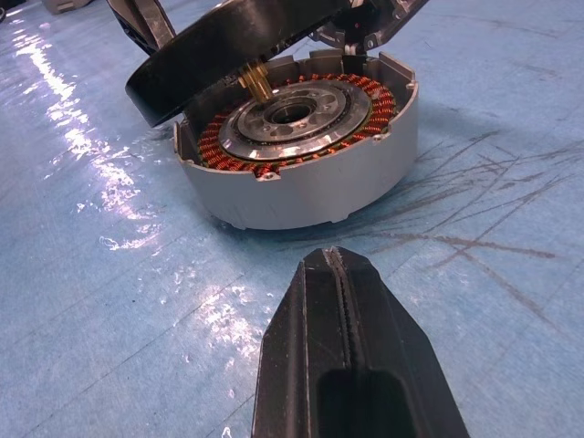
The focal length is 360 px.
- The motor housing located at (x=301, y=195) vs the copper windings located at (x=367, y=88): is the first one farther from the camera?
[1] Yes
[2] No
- [2]
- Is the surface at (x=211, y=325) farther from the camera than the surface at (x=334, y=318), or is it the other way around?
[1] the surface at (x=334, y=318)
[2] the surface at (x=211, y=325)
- [2]
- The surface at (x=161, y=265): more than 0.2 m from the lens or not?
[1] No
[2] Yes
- [1]
